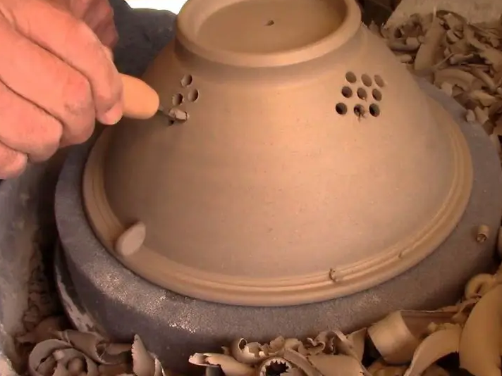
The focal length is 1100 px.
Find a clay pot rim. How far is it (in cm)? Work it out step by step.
Pixel: (283, 285)
Opposite edges: (113, 253), (460, 222)
Size in pixels = sqrt((460 - 113)^2 + (253 - 222)^2) = 348 px
Physical size ≈ 20.5 cm
Depth = focal length * physical size / size in pixels = 1100 * 20.5 / 348 = 64.8 cm
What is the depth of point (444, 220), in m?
0.670
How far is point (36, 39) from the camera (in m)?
0.566
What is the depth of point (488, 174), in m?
0.709
